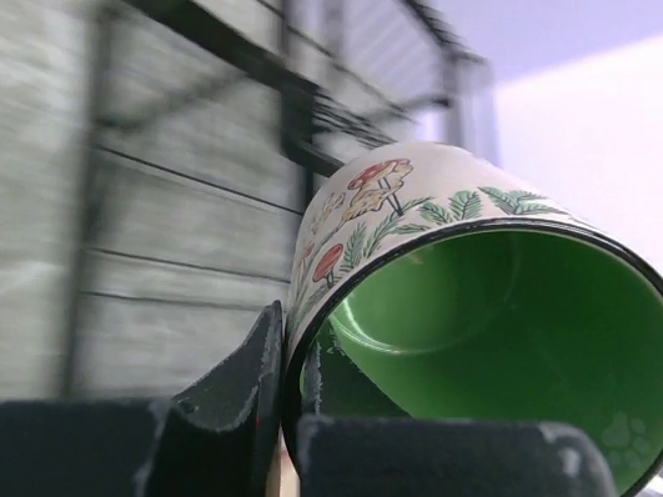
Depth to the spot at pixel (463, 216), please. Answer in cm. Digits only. 10.3
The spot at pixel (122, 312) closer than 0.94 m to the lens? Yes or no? yes
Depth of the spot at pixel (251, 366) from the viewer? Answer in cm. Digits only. 9.5
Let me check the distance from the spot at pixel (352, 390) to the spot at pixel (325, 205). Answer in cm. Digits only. 7.6
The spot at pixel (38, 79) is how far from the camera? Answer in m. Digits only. 0.408
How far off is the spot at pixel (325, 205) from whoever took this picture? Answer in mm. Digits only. 150
